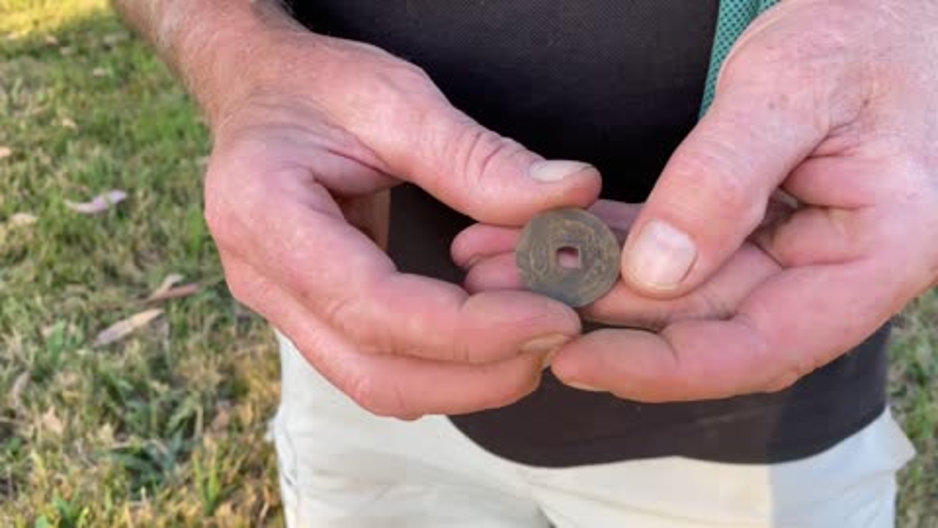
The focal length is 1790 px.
Question: Determine the physical width of the round bronze coin near x=567, y=257. Answer in a sentence.
Answer: The estimated width of the round bronze coin near x=567, y=257 is 1.0 in.

